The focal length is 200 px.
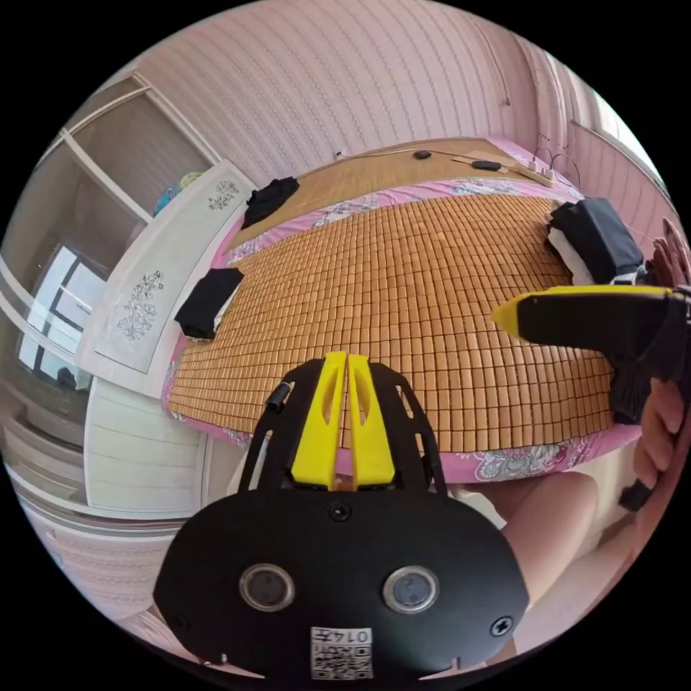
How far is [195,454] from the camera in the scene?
46.91 inches

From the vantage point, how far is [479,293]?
1.475 ft

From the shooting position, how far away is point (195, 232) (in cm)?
104.9

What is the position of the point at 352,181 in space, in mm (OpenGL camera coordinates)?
(16, 1026, -979)

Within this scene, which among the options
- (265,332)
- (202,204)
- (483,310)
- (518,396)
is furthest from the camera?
(202,204)

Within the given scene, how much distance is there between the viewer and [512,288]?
41.7cm

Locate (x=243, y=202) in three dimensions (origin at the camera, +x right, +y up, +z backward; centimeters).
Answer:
(-98.1, 137.0, -142.5)

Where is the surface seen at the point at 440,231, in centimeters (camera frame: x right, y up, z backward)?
(30.9, 40.3, -57.6)

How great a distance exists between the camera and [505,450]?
0.306m

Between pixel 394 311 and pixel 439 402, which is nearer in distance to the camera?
pixel 439 402

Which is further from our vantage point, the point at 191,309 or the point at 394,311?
the point at 191,309

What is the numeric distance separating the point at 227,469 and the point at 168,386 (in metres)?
0.809

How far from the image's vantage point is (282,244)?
0.900 m

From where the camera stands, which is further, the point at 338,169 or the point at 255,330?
the point at 338,169

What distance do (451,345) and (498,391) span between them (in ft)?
0.485

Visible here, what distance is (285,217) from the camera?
1.068 meters

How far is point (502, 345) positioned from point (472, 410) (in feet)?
0.545

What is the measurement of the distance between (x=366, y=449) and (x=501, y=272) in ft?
2.018

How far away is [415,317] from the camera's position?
0.490 meters

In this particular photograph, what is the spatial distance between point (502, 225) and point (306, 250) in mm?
770

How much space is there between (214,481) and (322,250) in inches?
72.27

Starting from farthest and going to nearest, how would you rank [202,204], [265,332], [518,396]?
1. [202,204]
2. [265,332]
3. [518,396]

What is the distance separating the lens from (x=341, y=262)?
0.675m
